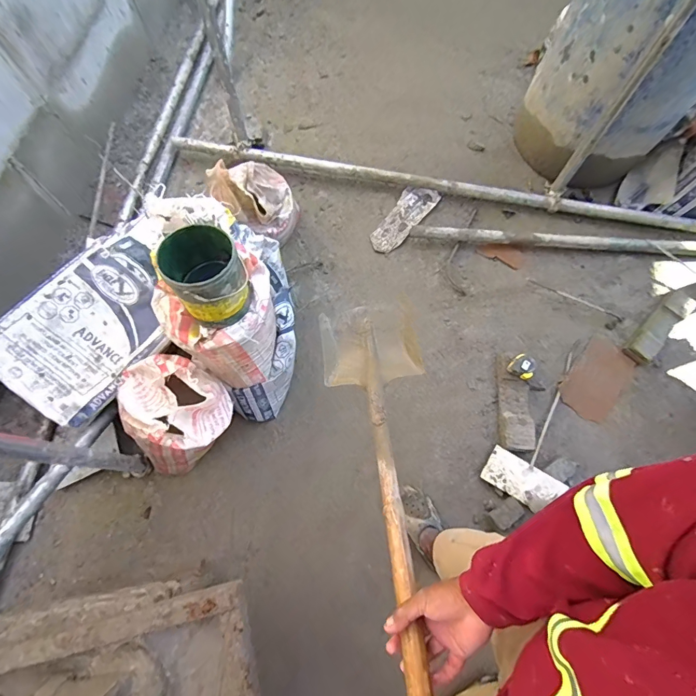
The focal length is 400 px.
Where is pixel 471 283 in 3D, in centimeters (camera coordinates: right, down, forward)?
(48.8, -25.6, 160.4)

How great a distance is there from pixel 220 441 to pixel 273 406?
20.8 centimetres

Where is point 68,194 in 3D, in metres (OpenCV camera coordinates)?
(-1.067, -0.585, 1.546)

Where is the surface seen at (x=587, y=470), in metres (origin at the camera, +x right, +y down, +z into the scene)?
(0.813, 0.415, 1.374)

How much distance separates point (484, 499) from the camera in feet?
4.408

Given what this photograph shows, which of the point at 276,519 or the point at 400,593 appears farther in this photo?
the point at 276,519

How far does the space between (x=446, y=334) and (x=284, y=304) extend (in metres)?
0.641

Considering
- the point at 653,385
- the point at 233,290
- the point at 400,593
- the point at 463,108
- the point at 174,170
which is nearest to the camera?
the point at 400,593

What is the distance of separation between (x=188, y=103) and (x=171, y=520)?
1.771 metres

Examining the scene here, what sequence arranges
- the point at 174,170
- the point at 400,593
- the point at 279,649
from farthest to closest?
the point at 174,170 → the point at 279,649 → the point at 400,593

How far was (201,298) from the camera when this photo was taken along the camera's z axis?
88.9 cm

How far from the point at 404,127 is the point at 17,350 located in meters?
1.738

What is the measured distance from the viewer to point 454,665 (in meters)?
0.556

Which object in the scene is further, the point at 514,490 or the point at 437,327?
the point at 437,327

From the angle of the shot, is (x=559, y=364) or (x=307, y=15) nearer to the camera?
(x=559, y=364)

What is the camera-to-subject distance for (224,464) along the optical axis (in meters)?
1.350

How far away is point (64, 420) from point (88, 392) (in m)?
0.098

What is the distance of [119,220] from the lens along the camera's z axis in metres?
1.594

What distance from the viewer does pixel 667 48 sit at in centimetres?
119.5

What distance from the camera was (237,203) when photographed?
1.282 metres

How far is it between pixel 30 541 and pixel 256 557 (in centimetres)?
69.4

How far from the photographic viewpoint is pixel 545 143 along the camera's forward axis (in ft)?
5.391

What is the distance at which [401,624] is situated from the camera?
1.836ft
